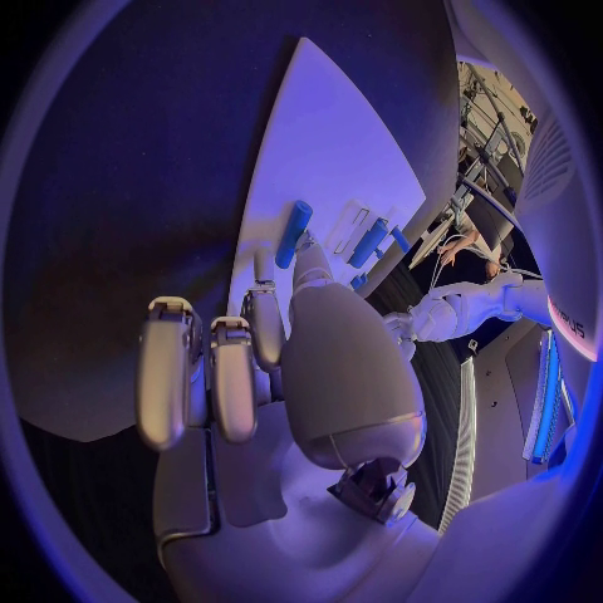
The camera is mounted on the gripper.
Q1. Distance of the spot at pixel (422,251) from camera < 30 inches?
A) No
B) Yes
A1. A

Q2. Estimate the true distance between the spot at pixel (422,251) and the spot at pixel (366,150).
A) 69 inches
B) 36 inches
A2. A

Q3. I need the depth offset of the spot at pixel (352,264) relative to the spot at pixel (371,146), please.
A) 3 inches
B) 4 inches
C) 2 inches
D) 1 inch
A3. B

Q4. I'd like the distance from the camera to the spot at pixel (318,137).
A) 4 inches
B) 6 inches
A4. A

